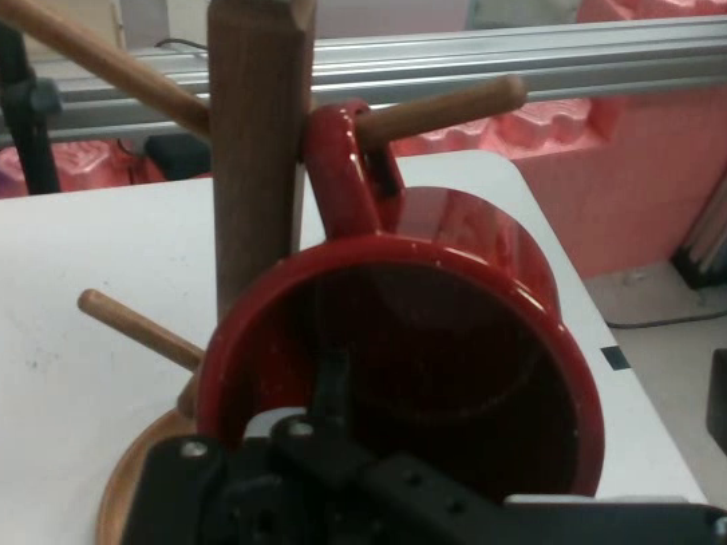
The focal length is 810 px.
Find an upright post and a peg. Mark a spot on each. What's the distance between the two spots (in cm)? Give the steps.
Upright post: at (259, 130), depth ≈ 20.4 cm
Peg: at (445, 111), depth ≈ 20.2 cm
Difference across the image ≈ 4.7 cm
Depth difference = 20.4 − 20.2 = 0.2 cm
Straight-line distance = √(difference across the image² + depth difference²) = √(4.7² + 0.2²) = 4.7 cm
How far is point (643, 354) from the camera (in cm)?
127.5
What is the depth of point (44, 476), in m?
0.43
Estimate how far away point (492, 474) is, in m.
0.25
